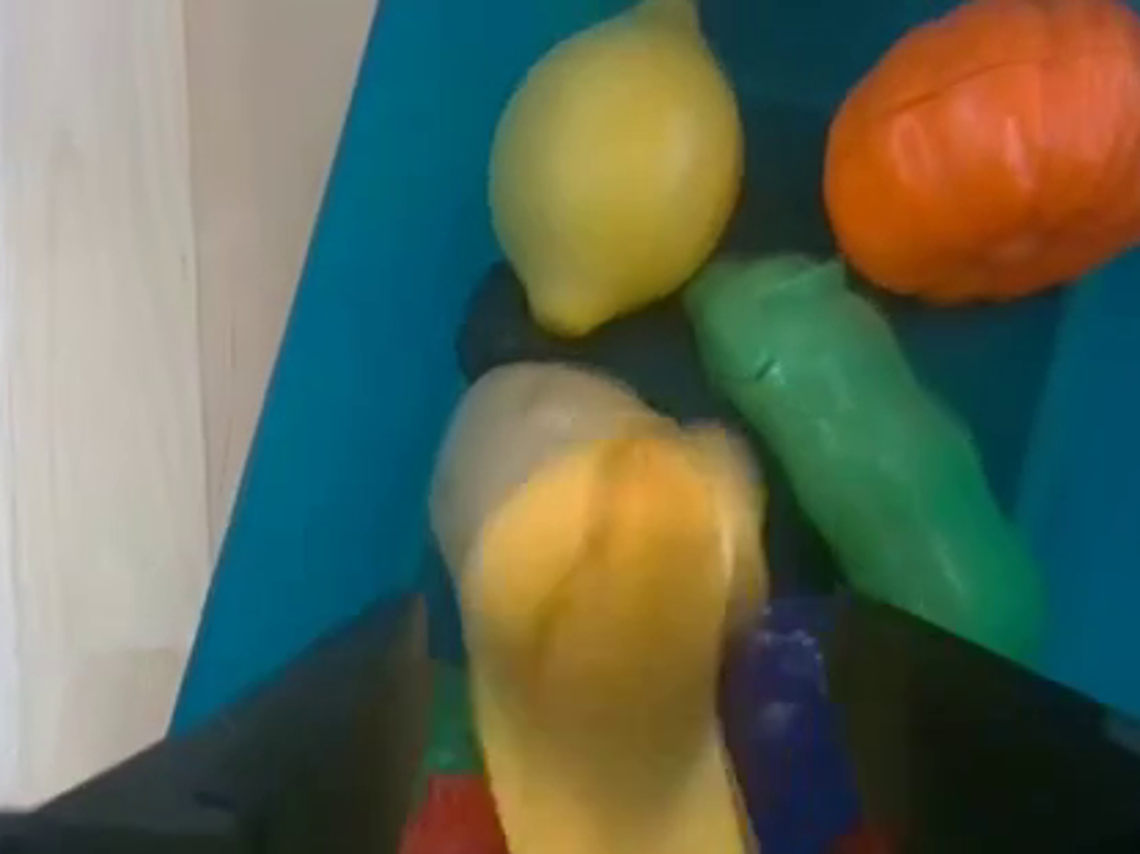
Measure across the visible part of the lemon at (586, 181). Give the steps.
Physical size ~ 4.4 cm
Edge pixels: (492, 226), (738, 109)
Size in pixels = sqrt((738 - 492)**2 + (226 - 109)**2) = 272 px
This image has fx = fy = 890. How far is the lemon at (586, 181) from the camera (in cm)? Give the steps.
Distance from the camera = focal length * physical size / size in pixels = 890 * 4.4 / 272 = 14.4 cm
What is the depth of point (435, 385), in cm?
15.8
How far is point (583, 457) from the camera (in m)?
0.098
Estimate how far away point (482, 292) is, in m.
0.161
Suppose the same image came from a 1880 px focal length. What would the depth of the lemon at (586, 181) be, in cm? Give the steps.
Distance from the camera = focal length * physical size / size in pixels = 1880 * 4.4 / 272 = 30.4 cm
